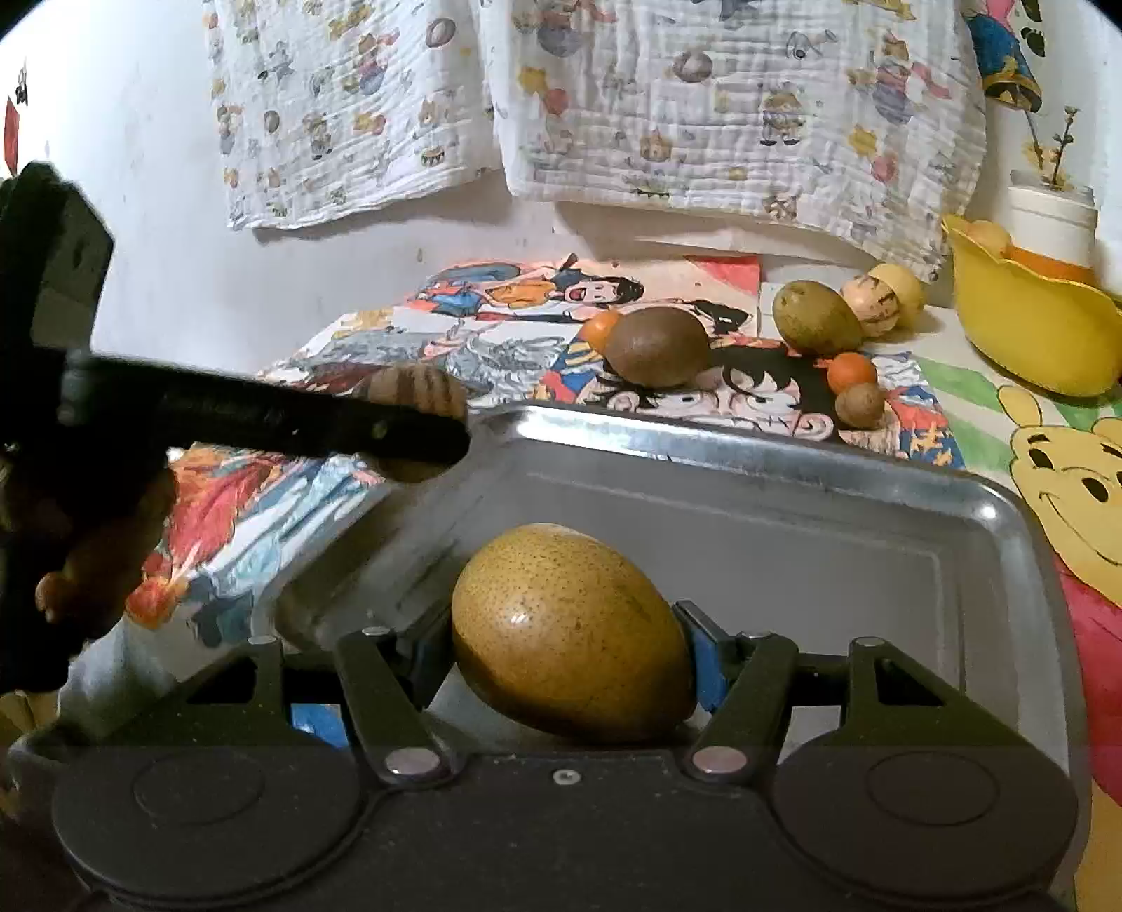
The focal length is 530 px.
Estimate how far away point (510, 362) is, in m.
0.377
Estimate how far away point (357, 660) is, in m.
0.080
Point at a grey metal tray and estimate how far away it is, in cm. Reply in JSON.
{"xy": [824, 546], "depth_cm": 19.8}
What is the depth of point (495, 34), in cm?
34.5
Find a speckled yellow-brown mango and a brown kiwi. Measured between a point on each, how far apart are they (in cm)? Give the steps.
Speckled yellow-brown mango: pixel (566, 638), depth: about 10.2 cm
Brown kiwi: pixel (656, 346), depth: about 29.7 cm
Offset in the image plane: about 12.2 cm
Depth offset = 29.7 - 10.2 = 19.5 cm
Distance = sqrt(offset in the image plane^2 + depth offset^2) = sqrt(12.2^2 + 19.5^2) = 23.0 cm
